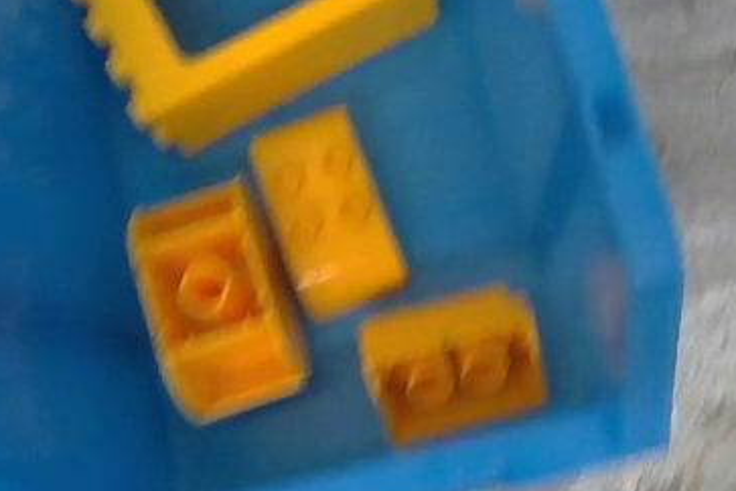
Please say whether the yellow brick at pixel (x=335, y=234) appears left or right of the blue tray at pixel (x=15, y=461) in the photo.
A. right
B. left
A
versus the blue tray at pixel (x=15, y=461), is the yellow brick at pixel (x=335, y=234) farther or closer in camera depth?
A. farther
B. closer
A
Is the yellow brick at pixel (x=335, y=234) under 53 mm wide?
A. Yes
B. No
A
relative to the yellow brick at pixel (x=335, y=234), is the blue tray at pixel (x=15, y=461) down or up in the photo
A. up
B. down
B
